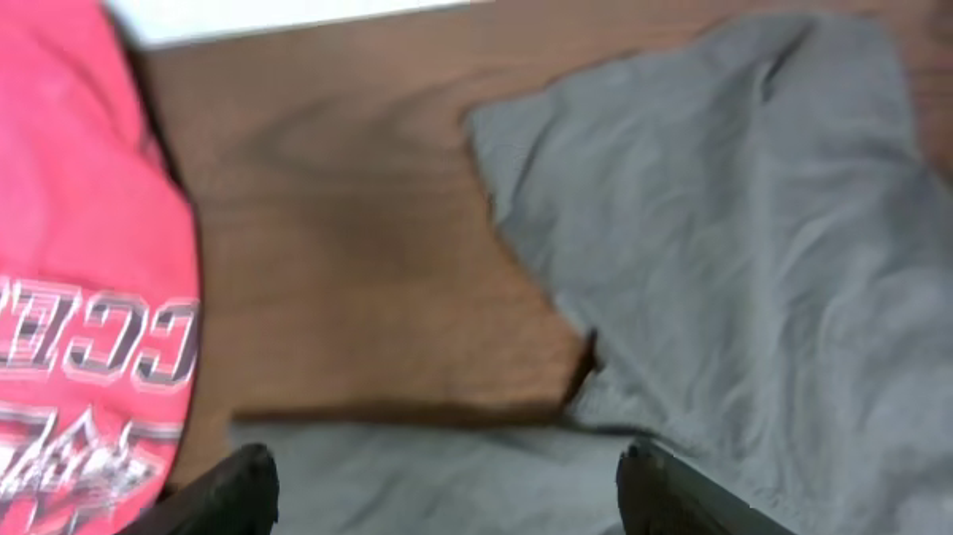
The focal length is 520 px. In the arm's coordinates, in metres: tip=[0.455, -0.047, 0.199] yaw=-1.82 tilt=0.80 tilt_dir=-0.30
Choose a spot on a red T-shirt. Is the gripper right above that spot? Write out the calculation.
Red T-shirt: at (69, 261)
Going straight down, the gripper lands at: (424, 469)
Gap right in the image ≈ -0.205 m
Gap up in the image ≈ 0.109 m
Image right, in the arm's axes = (cos(yaw), sin(yaw)) = (cos(-1.82), sin(-1.82)) = (-0.247, -0.969)
Image up, in the arm's axes = (-sin(yaw), cos(yaw)) = (0.969, -0.247)
Move = gap right · image right + gap up · image up = -0.205 · (-0.247, -0.969) + 0.109 · (0.969, -0.247) = (0.156, 0.172) m
Target = tip + move = (0.455, -0.047) + (0.156, 0.172) = (0.611, 0.125) m
Distance to move = √(0.156² + 0.172²) = 0.232 m
Lined up (within 0.02 m)? 0.232 ≥ 0.02, so no
